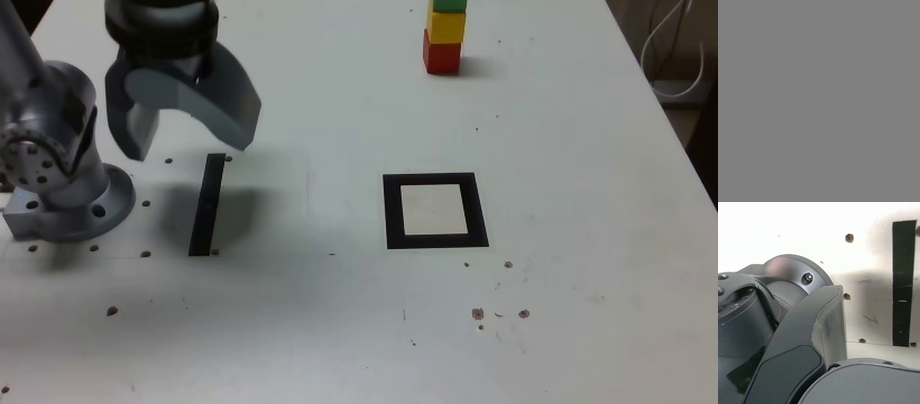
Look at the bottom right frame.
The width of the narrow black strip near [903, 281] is 0.020 metres.
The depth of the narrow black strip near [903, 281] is 0.185 metres.
